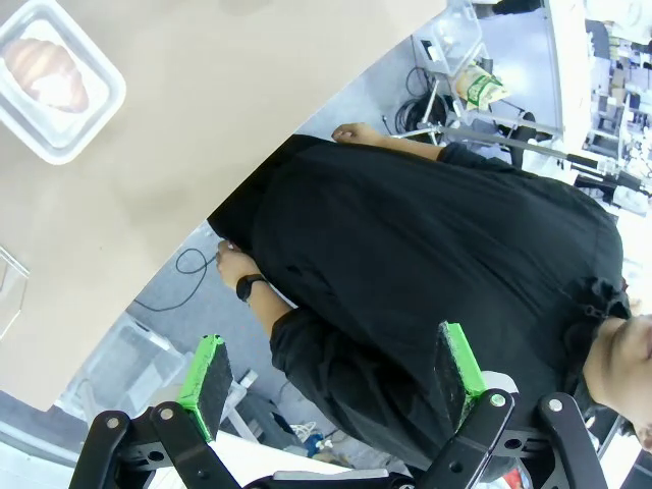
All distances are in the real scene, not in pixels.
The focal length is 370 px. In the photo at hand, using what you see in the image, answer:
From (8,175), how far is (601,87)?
533.3 centimetres

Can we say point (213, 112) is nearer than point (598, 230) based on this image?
No

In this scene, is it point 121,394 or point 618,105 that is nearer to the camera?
point 121,394

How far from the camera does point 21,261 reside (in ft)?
1.256

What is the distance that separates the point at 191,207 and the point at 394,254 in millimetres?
306

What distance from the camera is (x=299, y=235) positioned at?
22.41 inches

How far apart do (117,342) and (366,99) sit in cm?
165.3

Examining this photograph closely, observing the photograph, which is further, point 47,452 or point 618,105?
point 618,105

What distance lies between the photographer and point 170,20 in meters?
0.405

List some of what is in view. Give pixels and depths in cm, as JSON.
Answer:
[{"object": "person", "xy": [429, 264], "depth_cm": 44.7}]

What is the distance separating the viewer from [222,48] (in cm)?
46.9

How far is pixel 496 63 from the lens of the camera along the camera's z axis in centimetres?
208.4

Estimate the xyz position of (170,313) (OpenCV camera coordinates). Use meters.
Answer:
(-0.690, 0.272, 1.537)

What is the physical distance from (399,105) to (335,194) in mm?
1666

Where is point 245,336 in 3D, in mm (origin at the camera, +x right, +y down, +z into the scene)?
(-421, 439, 1865)

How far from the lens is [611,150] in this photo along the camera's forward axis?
400.6 centimetres

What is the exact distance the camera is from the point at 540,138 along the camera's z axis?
2.122 meters

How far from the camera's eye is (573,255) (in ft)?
1.308
